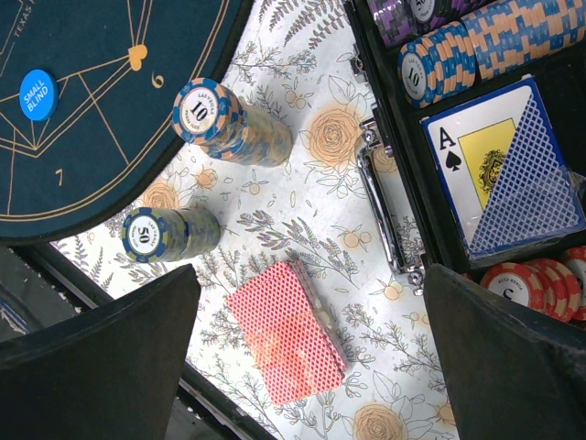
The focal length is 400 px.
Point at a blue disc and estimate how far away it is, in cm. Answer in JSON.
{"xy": [40, 86], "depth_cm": 39.0}
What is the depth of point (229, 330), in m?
0.34
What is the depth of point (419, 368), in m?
0.28
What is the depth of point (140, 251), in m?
0.28
